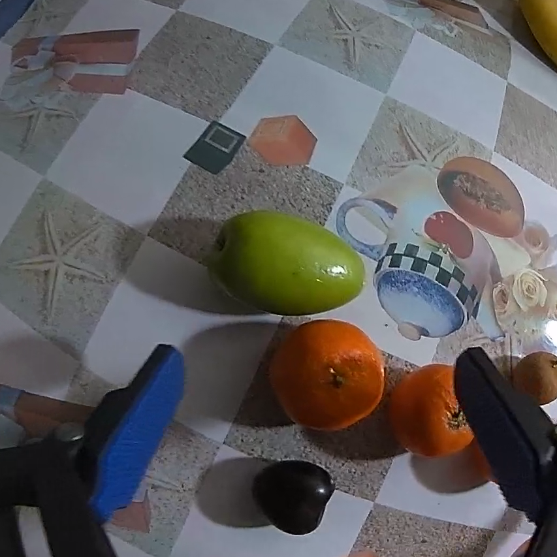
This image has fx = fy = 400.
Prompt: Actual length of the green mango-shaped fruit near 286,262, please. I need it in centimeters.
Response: Estimated 5.4 cm.

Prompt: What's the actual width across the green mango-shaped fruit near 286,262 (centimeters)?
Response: I'd say 3.5 cm.

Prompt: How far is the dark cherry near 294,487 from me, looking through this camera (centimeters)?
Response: About 11.9 cm.

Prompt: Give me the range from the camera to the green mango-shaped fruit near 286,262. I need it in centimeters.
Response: Somewhere near 13.2 cm.

